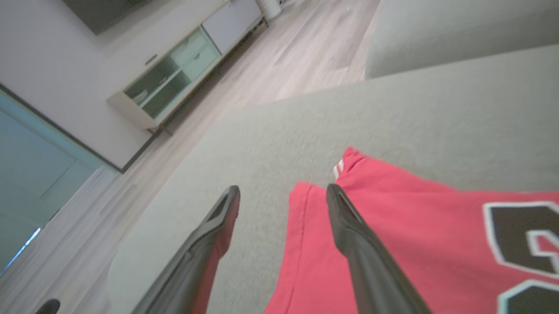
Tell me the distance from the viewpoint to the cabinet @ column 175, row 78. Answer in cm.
Estimated at 198.1 cm.
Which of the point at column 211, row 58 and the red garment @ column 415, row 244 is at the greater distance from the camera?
The point at column 211, row 58, by depth.
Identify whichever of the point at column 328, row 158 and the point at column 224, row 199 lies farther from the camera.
The point at column 328, row 158 is the farther one.
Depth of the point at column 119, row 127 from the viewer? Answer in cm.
It's 186.0 cm away.
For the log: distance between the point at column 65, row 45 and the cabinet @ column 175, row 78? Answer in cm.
About 78.8 cm.
